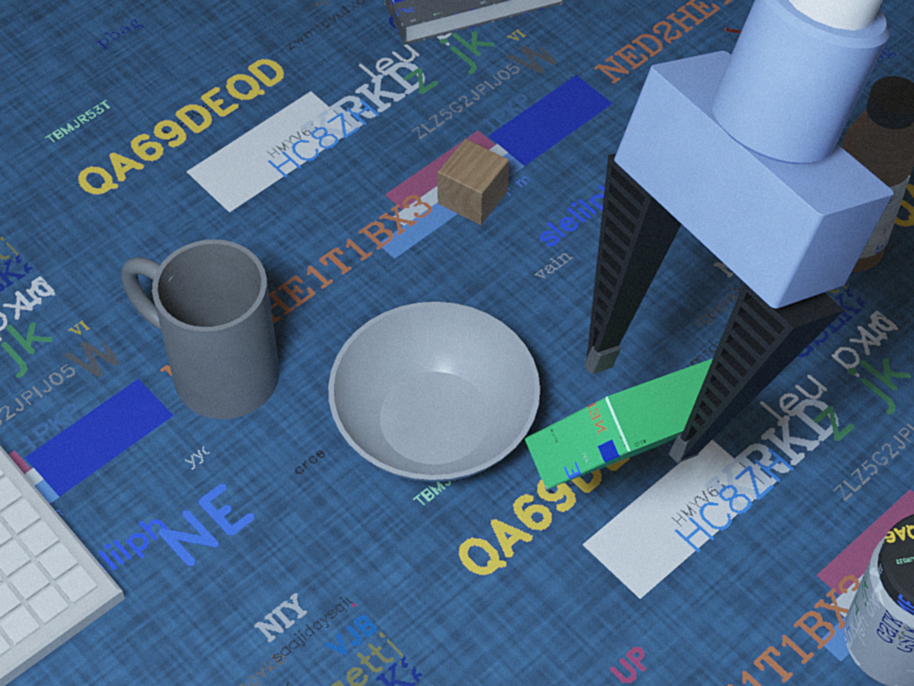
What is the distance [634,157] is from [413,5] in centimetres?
43.7

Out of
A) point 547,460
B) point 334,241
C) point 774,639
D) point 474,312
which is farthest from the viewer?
point 334,241

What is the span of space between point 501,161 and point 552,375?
5.91 inches

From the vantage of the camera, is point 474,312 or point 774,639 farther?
point 474,312

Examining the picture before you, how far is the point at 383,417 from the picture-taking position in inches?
41.28

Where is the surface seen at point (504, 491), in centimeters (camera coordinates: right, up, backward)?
(2.8, -8.8, -102.5)

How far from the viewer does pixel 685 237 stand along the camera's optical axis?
1132 mm

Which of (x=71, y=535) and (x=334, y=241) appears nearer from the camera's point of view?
(x=71, y=535)

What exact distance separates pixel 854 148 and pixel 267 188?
381 mm

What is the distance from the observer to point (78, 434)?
1.046 m

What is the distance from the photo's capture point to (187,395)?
1042 mm

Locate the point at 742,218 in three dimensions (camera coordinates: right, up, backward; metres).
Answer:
(0.129, 0.056, -0.786)

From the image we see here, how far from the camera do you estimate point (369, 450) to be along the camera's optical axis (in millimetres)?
1018

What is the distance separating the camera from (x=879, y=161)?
3.381 feet

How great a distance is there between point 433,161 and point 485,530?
28.1cm

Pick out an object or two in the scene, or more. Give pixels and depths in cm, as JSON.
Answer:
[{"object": "mug", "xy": [211, 296], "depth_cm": 105.2}, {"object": "box", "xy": [617, 427], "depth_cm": 86.1}]

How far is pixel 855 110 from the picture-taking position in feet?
3.919

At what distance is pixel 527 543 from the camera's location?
1.005 metres
